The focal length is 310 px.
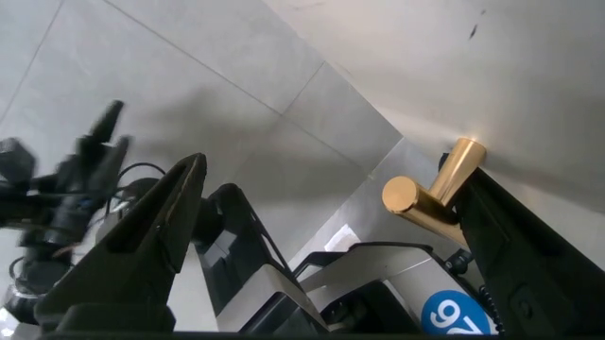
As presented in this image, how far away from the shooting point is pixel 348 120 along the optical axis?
2.408ft

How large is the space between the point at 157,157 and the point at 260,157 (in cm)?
21.6

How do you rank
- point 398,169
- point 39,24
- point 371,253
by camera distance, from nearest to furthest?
1. point 39,24
2. point 371,253
3. point 398,169

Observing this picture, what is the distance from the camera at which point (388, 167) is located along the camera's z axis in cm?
87.7

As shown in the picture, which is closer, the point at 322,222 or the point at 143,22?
the point at 143,22

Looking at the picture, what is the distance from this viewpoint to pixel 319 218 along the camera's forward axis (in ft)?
3.108

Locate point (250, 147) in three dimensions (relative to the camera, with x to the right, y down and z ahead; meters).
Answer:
(-0.113, -0.048, 0.684)

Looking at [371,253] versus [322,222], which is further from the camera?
[322,222]

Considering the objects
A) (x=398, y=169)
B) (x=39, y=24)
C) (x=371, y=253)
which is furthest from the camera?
(x=398, y=169)

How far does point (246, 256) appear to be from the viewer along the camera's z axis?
497 millimetres

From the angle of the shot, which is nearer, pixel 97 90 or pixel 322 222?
pixel 97 90

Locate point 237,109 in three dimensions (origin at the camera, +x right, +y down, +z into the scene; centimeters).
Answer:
(-12.5, -11.9, 60.7)

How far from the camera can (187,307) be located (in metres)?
0.898

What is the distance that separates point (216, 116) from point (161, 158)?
14.3 cm

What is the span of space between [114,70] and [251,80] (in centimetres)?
22.3

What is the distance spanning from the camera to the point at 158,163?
628mm

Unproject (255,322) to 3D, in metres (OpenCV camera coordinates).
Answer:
(-0.063, 0.212, 0.425)

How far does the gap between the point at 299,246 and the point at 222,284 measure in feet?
1.679

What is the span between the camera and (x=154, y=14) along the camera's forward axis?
1.488ft

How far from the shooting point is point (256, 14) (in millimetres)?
508

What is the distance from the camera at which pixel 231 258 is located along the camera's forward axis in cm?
51.6

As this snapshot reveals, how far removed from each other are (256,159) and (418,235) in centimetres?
44.4

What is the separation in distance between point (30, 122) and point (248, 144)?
1.216 ft
